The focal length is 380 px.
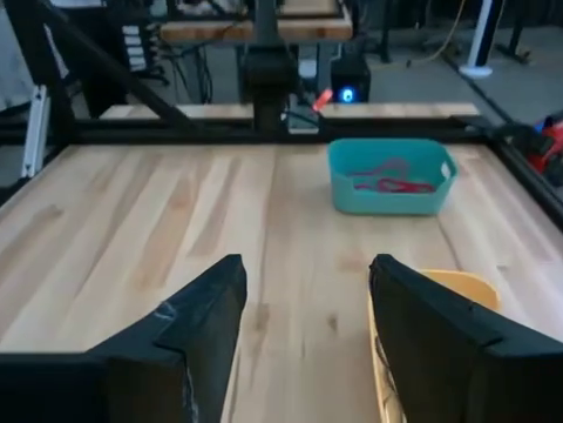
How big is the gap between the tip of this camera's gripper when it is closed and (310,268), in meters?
0.305

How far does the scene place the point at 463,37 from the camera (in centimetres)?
396.0

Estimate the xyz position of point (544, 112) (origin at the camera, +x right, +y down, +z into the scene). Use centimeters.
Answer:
(186.1, -70.0, 268.7)

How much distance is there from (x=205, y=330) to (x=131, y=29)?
191.2 cm

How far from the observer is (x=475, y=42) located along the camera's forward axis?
11.332ft

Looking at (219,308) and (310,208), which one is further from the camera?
(310,208)

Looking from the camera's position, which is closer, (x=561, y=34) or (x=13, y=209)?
(x=13, y=209)

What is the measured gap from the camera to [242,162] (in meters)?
0.606

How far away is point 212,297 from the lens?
77 millimetres

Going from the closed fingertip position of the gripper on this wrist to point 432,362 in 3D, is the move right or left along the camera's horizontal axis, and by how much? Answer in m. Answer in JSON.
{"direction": "right", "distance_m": 0.020}

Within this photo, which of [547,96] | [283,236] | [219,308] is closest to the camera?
[219,308]

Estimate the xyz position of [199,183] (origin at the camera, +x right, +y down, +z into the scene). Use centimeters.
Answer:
(-11.9, -4.0, 55.5)

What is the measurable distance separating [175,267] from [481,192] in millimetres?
410

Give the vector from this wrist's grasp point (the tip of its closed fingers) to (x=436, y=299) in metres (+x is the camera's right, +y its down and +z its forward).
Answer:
(0.022, 0.000, -0.032)

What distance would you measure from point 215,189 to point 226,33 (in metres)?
1.216

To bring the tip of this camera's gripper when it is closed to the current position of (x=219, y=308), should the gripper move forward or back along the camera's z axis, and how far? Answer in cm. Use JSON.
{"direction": "back", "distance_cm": 3.4}

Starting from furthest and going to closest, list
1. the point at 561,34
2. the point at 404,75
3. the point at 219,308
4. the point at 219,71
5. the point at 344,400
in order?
the point at 561,34
the point at 404,75
the point at 219,71
the point at 344,400
the point at 219,308

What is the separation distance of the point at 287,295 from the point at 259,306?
3.0 cm

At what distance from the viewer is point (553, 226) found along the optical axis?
0.457 metres

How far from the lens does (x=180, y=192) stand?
1.767ft

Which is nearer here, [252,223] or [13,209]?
[252,223]

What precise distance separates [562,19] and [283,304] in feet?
18.395

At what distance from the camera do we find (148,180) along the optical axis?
0.568 m

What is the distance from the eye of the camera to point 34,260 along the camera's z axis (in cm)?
43.0

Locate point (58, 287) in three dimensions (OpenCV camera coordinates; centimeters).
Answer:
(-23.4, 7.9, 39.6)

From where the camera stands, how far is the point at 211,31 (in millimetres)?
1532

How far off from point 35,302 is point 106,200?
0.597 feet
